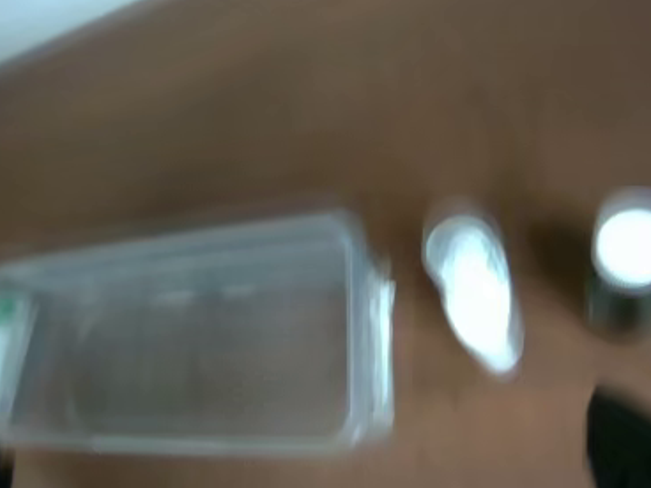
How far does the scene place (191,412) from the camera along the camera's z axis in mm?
439

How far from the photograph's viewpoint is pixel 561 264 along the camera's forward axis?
378 millimetres

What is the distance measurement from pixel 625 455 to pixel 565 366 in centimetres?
29.7

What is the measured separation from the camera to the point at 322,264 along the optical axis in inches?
17.18

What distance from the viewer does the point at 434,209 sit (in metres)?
0.419

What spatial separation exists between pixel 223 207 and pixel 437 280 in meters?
0.193

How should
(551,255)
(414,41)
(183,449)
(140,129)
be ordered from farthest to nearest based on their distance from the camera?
1. (140,129)
2. (414,41)
3. (183,449)
4. (551,255)

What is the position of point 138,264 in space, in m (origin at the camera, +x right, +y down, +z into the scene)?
(-0.158, 0.017, 0.474)

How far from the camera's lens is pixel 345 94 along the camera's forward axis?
1.567 feet

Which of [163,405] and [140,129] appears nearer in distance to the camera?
[163,405]

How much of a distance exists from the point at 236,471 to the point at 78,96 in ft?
1.434

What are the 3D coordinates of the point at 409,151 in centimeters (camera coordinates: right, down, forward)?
(6.2, -7.1, 44.0)

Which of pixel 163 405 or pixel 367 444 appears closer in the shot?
pixel 367 444

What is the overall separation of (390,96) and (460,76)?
0.181ft

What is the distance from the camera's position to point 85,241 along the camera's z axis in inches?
21.15

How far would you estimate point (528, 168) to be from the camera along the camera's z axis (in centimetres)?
40.4

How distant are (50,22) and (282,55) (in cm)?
37.3

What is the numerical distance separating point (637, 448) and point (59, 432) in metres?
0.501

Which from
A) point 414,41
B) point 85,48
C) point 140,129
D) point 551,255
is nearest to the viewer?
point 551,255

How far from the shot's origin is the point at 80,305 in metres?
0.515

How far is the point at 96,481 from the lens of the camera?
17.78 inches

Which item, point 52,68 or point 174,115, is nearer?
point 174,115

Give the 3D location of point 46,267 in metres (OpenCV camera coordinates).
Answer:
(-0.251, 0.022, 0.495)
